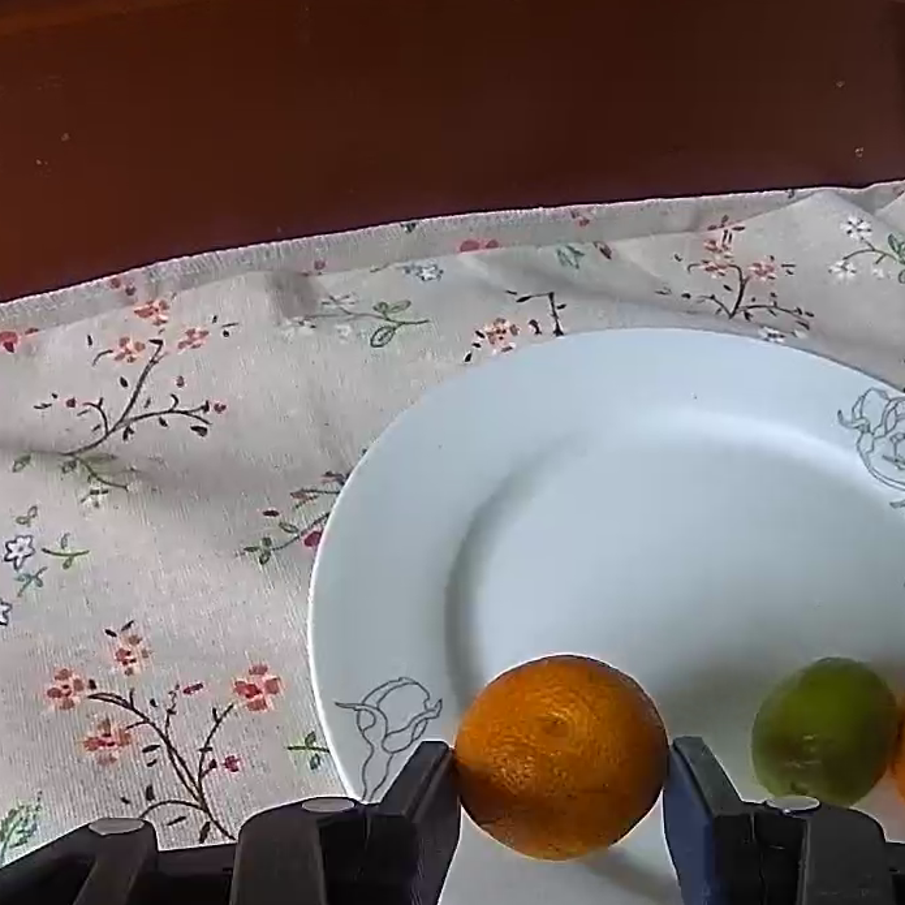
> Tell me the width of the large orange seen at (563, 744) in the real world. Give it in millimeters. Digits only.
31
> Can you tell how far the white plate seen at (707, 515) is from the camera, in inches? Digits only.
9.9
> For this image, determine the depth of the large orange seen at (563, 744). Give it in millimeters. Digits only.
139
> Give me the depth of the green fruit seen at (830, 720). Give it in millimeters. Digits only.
187
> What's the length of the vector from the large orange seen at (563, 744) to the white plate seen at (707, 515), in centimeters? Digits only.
12.4
